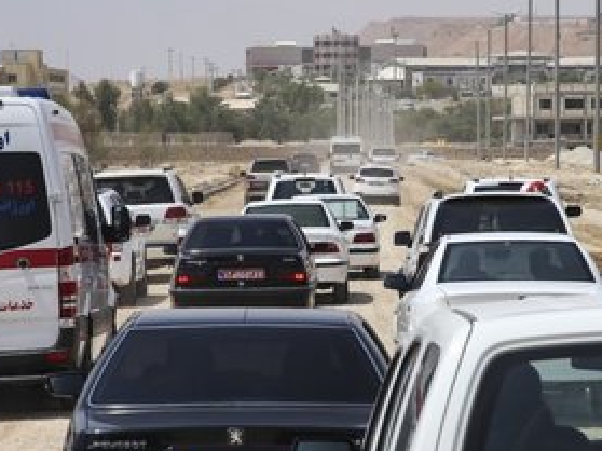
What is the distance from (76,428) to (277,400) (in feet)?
3.28

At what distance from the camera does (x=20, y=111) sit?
20.4 m

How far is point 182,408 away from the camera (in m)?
10.6

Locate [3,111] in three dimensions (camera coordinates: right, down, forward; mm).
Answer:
(-2622, -1006, 20358)

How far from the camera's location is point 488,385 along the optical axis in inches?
205

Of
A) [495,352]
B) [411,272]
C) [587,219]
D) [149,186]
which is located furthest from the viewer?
[587,219]

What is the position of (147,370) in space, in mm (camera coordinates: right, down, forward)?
(-749, 707, 11226)

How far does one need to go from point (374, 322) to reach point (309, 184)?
16.5 m

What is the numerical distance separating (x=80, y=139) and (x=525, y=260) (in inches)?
214

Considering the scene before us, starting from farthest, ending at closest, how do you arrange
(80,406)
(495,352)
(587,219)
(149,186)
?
(587,219) > (149,186) > (80,406) > (495,352)

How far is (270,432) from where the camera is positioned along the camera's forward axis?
10324 mm

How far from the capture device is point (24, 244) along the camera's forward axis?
20.2 m

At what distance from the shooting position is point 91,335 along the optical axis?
2181 cm

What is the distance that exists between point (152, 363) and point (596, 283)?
8239 millimetres

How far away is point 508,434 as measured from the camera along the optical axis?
17.0 ft

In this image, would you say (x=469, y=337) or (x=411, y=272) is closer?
(x=469, y=337)

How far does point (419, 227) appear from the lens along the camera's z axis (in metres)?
26.3

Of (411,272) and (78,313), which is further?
(411,272)

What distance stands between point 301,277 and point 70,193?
8.24 m

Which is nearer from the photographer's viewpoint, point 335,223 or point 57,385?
point 57,385

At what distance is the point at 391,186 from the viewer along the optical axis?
72.4 meters

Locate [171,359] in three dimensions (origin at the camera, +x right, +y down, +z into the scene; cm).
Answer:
(-64, 66, 1131)

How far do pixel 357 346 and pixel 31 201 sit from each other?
30.4ft
